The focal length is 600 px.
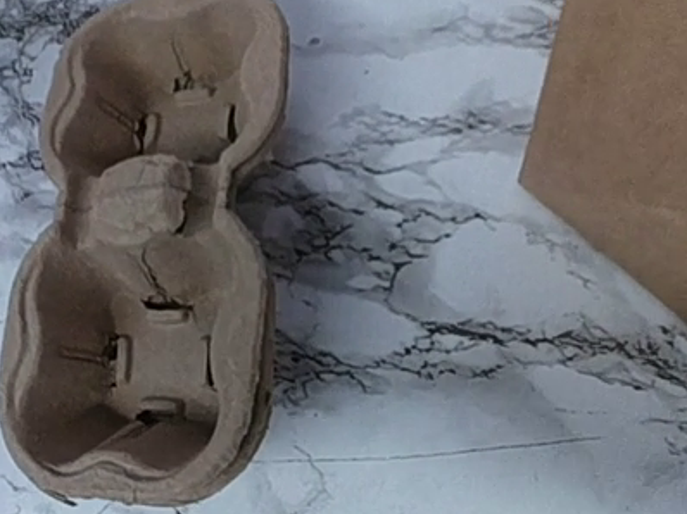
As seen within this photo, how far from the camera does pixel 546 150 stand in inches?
8.11

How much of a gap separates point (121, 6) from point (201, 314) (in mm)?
147

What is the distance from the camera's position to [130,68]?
0.259 m

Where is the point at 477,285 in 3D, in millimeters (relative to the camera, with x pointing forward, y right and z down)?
(236, 54, 11)

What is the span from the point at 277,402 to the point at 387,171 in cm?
10.9

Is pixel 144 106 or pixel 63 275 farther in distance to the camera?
pixel 144 106

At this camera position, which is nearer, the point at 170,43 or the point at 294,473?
the point at 294,473

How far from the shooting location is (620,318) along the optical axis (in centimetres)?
22.3

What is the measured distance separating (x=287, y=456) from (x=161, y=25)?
0.639 feet

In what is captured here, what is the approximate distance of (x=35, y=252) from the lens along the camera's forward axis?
0.673ft

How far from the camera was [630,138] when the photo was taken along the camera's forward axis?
16.4cm

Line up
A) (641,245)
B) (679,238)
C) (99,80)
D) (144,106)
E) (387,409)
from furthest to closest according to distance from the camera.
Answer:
(144,106)
(99,80)
(387,409)
(641,245)
(679,238)

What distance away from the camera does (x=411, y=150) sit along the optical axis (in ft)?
0.850

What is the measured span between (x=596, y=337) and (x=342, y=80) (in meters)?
0.162

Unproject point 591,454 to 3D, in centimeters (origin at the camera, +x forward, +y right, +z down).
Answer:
(20.8, 9.7, 7.5)

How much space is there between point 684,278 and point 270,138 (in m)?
0.161

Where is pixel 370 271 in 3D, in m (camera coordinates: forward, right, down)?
(0.244, 0.011, 0.006)

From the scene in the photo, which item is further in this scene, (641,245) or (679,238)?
(641,245)

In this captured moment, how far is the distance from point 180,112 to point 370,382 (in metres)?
0.152

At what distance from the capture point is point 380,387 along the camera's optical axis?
8.99 inches

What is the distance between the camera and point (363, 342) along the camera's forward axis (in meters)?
0.235

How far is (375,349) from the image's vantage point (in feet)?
0.766

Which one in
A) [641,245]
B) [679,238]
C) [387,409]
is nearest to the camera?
[679,238]
